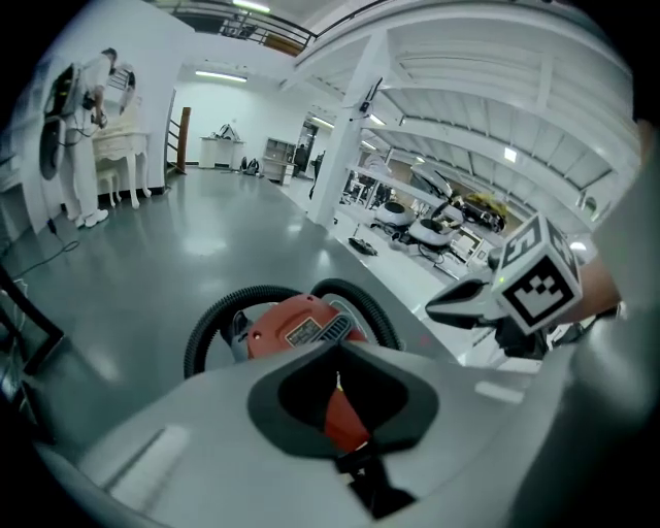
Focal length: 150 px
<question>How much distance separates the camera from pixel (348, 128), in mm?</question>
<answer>It's 1195 millimeters away.</answer>
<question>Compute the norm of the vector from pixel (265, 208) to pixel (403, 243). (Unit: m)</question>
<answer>Straight line: 1.556 meters.</answer>
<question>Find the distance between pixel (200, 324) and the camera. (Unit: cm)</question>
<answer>Close to 20.4 centimeters.</answer>
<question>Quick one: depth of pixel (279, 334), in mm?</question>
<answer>The camera is 223 millimeters from pixel (279, 334).</answer>
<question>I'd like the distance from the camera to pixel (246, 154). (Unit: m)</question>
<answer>Estimated at 3.393 meters.</answer>
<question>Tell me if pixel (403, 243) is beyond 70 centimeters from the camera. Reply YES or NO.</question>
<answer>YES</answer>
